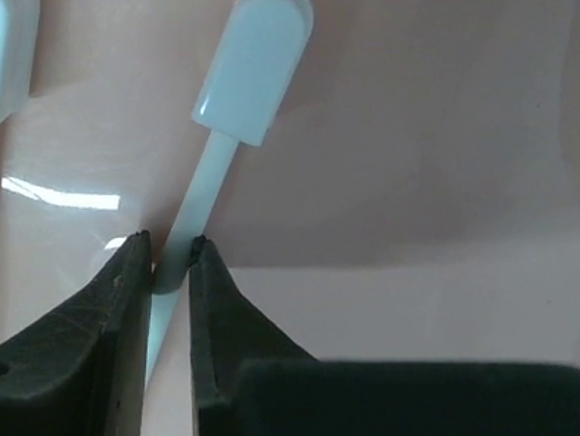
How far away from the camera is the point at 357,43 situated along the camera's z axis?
12.7 cm

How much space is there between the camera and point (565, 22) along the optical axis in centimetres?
12.7

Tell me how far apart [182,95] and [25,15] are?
0.035 meters

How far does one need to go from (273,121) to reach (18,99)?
53 millimetres

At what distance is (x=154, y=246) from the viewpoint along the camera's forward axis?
0.482 feet

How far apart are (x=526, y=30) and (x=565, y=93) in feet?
0.053

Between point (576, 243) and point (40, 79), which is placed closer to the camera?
point (40, 79)

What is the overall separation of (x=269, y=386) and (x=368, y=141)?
0.353ft

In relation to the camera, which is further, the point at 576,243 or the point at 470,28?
the point at 576,243

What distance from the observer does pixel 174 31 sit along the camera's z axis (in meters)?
0.124

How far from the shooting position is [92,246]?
147mm

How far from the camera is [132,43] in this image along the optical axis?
12.4 centimetres

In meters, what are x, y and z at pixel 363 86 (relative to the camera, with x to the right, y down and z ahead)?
(0.014, -0.027, 0.131)

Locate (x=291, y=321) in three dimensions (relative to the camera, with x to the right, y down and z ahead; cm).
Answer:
(0.0, 2.5, 15.9)

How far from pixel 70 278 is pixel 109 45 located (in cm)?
5.9

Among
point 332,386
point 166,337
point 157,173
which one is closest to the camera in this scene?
point 332,386

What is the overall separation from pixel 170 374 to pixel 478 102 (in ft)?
0.295

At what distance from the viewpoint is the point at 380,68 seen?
0.425ft

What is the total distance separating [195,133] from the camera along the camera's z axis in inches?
5.28

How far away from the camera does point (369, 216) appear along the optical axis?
14.6cm

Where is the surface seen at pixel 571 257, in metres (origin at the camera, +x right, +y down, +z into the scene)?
(0.061, 0.008, 0.153)

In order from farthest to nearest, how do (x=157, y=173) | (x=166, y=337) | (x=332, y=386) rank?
(x=157, y=173), (x=166, y=337), (x=332, y=386)

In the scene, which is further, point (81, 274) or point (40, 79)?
point (81, 274)
